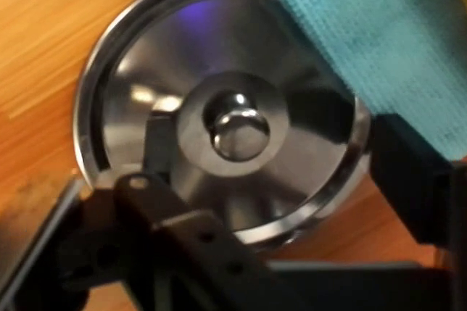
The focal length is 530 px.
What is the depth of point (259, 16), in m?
0.162
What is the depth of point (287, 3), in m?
0.151
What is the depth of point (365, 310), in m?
0.084
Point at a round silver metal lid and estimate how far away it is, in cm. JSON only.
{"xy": [204, 56], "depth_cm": 16.4}
